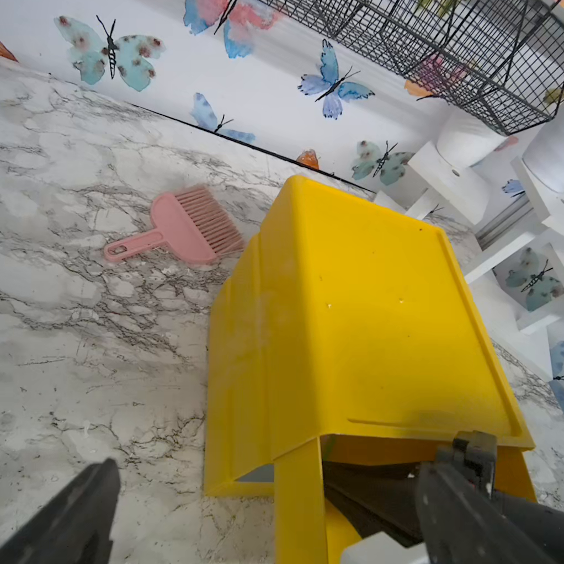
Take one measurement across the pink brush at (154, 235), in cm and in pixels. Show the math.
Physical size ≈ 18.1 cm
Edges: (105, 246), (231, 219)
Apparent size = √((231 − 105)² + (246 − 219)²) = 129 px
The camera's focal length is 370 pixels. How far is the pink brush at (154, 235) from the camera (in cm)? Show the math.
Distance = focal length × physical size ÷ apparent size = 370 × 18.1 ÷ 129 = 51.9 cm
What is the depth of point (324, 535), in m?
0.182
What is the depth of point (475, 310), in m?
0.325
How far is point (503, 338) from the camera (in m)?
0.715
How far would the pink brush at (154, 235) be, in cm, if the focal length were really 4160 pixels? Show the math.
Distance = focal length × physical size ÷ apparent size = 4160 × 18.1 ÷ 129 = 583.7 cm
